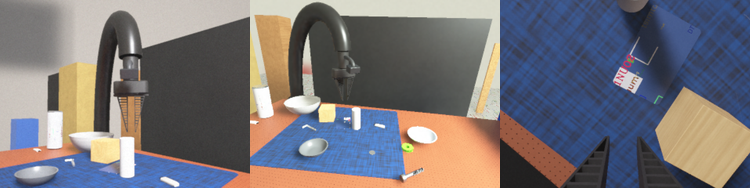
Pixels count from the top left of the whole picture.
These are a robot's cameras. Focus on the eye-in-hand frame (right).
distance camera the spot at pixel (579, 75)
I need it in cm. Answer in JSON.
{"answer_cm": 21.2}
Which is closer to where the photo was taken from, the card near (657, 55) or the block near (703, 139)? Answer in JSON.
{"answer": "block"}
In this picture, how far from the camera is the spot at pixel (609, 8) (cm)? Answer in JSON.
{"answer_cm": 19.3}
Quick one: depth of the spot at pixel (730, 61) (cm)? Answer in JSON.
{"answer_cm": 20.7}
